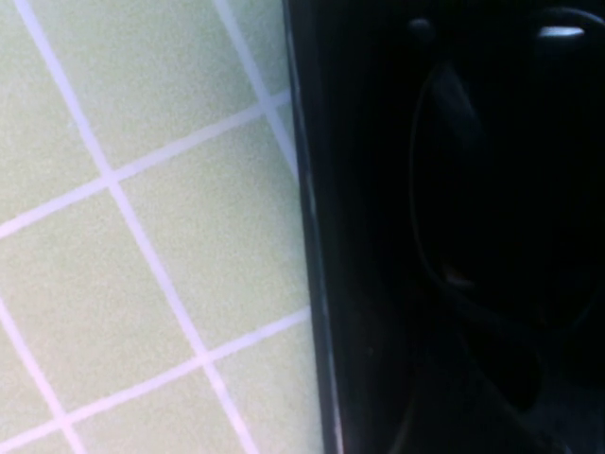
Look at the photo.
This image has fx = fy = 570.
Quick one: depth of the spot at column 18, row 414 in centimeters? 13.7
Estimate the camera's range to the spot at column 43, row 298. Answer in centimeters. 13.2
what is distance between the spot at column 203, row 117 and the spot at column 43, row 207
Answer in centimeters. 4.1
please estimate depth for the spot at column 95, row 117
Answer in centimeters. 12.5
